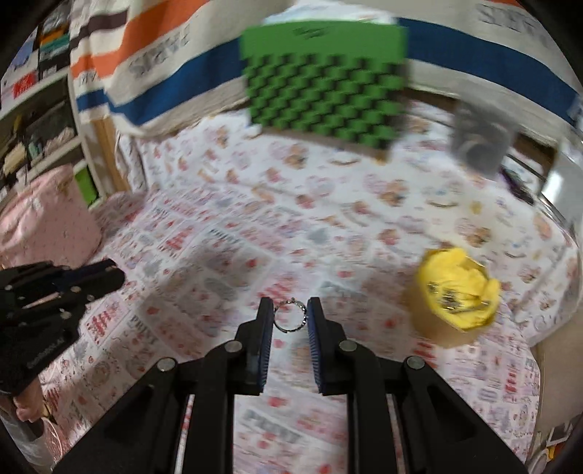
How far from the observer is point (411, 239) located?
26.7cm

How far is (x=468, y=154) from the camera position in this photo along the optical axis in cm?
17.7

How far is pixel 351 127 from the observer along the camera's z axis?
0.196m

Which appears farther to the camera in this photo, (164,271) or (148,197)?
(148,197)

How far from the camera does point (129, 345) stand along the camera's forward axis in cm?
18.5

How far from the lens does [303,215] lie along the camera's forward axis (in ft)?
1.097

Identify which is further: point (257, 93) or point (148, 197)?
point (148, 197)

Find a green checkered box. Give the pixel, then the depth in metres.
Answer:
[324, 88], 0.176 metres

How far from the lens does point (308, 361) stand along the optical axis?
0.617ft

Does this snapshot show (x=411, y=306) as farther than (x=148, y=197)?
No

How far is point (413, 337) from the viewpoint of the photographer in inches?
7.79

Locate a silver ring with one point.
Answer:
[288, 319]

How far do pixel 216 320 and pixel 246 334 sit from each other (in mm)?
145

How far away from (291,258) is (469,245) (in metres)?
0.239

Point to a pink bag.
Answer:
[43, 215]

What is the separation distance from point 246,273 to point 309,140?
0.582 feet

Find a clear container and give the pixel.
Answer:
(481, 142)

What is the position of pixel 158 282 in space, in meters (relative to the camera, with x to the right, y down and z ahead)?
(-0.168, 0.046, 0.248)

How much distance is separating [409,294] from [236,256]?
215 millimetres

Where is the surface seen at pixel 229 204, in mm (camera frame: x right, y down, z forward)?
(-101, -69, 359)

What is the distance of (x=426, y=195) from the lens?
0.219 m
